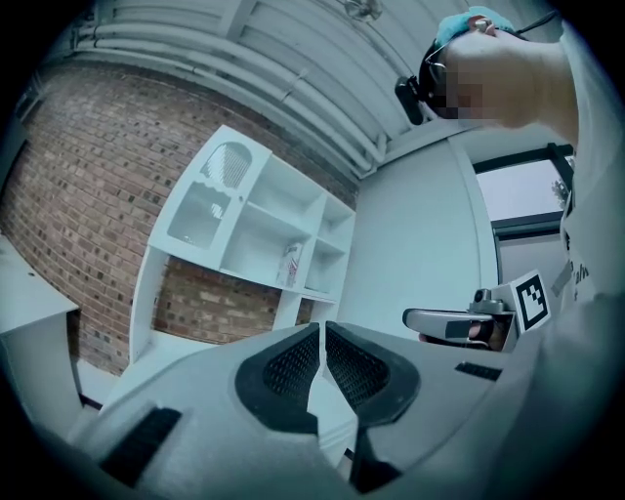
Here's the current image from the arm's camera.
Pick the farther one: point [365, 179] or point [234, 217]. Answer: Point [365, 179].
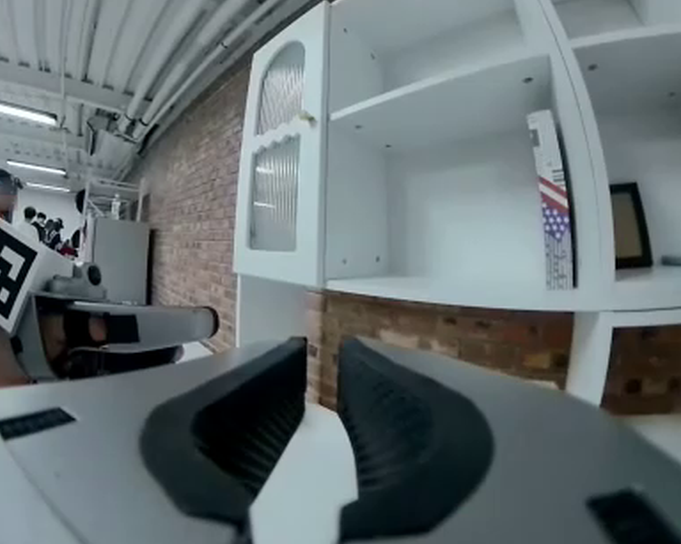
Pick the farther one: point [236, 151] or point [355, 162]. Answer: Point [236, 151].
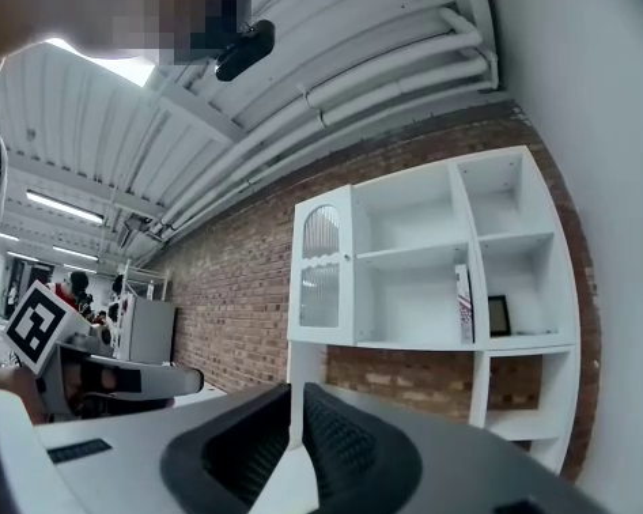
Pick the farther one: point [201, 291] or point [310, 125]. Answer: Point [201, 291].
